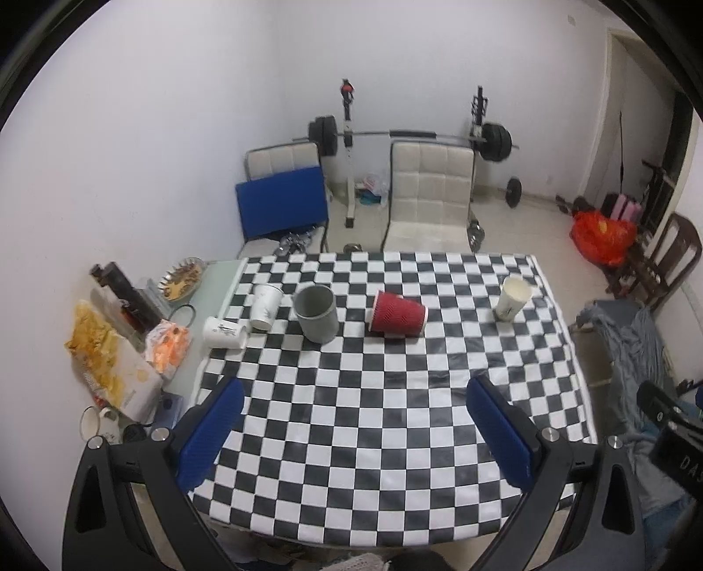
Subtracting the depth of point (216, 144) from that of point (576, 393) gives -50 cm.
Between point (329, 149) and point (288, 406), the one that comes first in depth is point (288, 406).
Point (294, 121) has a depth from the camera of 187 cm.
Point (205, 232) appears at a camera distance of 98 cm.
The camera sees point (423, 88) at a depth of 160 cm.
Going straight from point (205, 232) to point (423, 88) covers 191 cm.
